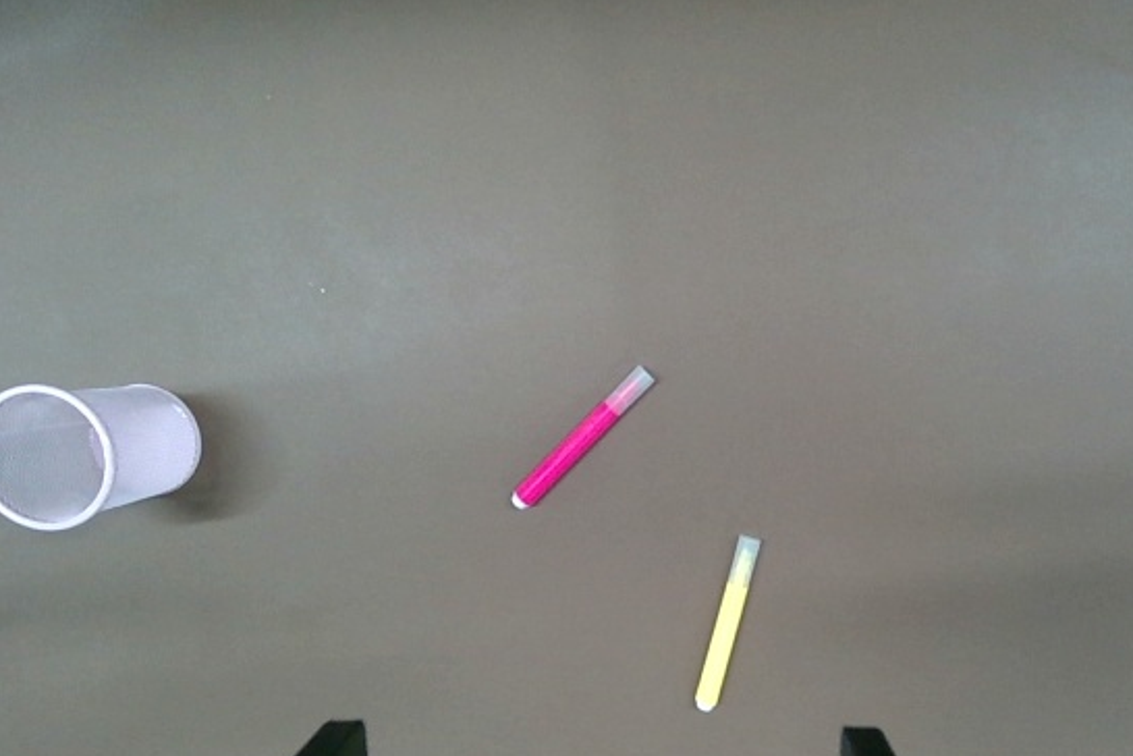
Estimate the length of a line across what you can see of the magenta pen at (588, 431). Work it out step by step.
Actual size ~ 13.4 cm
Endpoints: (515, 505), (649, 372)
Apparent size = sqrt((649 - 515)**2 + (505 - 372)**2) = 189 px
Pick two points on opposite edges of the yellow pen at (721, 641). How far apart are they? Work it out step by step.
Actual size ~ 13.2 cm
Endpoints: (703, 708), (751, 536)
Apparent size = sqrt((751 - 703)**2 + (708 - 536)**2) = 179 px
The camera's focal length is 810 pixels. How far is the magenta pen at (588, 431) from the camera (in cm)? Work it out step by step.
Distance from the camera = focal length * actual size / apparent size = 810 * 13.4 / 189 = 57.4 cm
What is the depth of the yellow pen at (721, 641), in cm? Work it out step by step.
Distance from the camera = focal length * actual size / apparent size = 810 * 13.2 / 179 = 59.7 cm
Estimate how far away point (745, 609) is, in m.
0.585
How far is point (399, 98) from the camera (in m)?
0.553
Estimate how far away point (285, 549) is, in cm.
59.1
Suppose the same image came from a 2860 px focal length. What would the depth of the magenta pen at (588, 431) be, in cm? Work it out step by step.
Distance from the camera = focal length * actual size / apparent size = 2860 * 13.4 / 189 = 202.8 cm
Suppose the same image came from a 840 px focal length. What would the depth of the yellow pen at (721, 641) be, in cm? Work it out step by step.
Distance from the camera = focal length * actual size / apparent size = 840 * 13.2 / 179 = 61.9 cm
